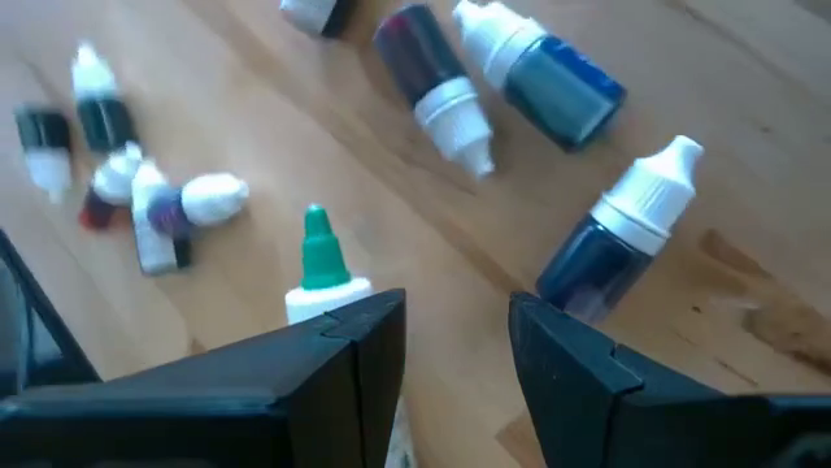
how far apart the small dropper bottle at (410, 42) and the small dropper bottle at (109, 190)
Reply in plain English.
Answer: The segment joining the small dropper bottle at (410, 42) and the small dropper bottle at (109, 190) has a length of 163 millimeters.
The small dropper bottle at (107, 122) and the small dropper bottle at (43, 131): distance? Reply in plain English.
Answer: The small dropper bottle at (107, 122) and the small dropper bottle at (43, 131) sit about 60 millimeters from each other.
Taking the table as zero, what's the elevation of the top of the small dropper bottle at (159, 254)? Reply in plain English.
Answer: Measured up from the table, the highest point of the small dropper bottle at (159, 254) is at 17 millimeters.
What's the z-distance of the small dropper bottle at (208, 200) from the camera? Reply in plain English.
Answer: The small dropper bottle at (208, 200) lies at roughly 159 millimeters from the camera.
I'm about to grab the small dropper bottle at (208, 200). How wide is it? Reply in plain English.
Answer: The real width of the small dropper bottle at (208, 200) is roughly 18 millimeters.
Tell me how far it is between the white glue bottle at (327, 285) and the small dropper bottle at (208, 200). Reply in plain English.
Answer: Between the white glue bottle at (327, 285) and the small dropper bottle at (208, 200), the distance is 67 millimeters.
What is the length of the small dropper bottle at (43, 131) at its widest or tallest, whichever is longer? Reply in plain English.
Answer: The actual length of the small dropper bottle at (43, 131) is close to 44 millimeters.
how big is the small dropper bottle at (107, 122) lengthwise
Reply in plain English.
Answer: The true length of the small dropper bottle at (107, 122), not its pixel size, is 47 millimeters.
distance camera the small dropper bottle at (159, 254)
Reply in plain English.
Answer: Measured from the camera, the small dropper bottle at (159, 254) is 180 millimeters away.
